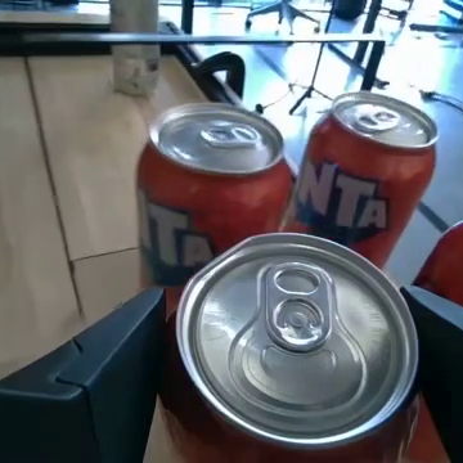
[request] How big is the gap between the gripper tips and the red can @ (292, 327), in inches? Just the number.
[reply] 0.7
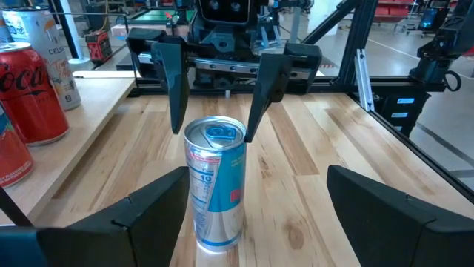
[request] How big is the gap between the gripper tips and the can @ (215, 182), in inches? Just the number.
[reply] 3.6
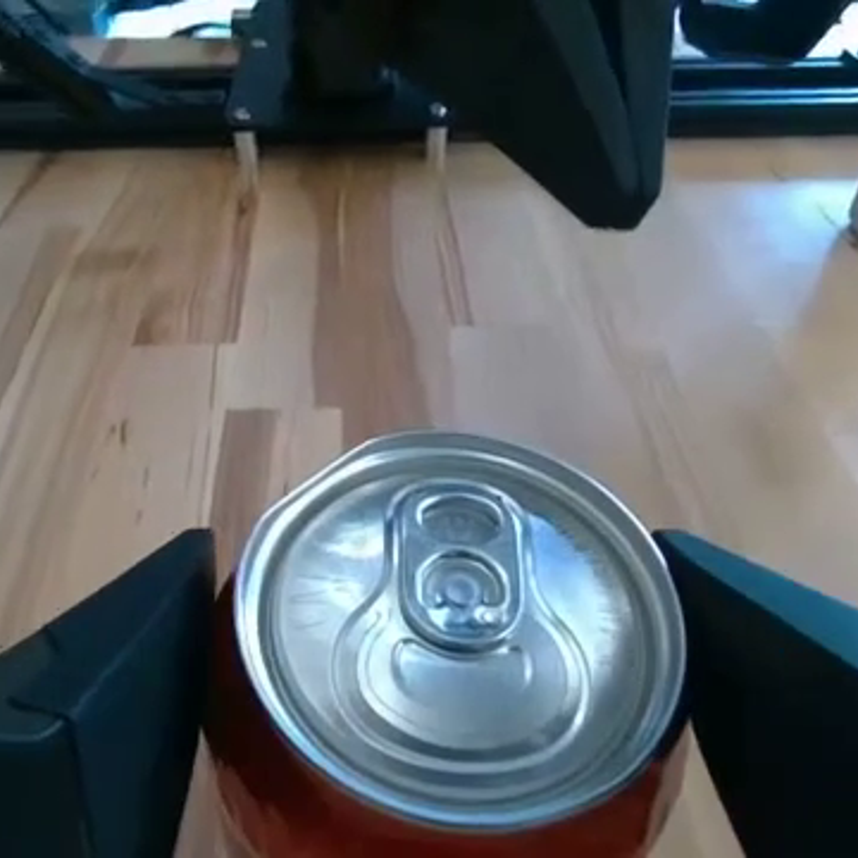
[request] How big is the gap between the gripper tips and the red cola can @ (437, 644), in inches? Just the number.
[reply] 0.9
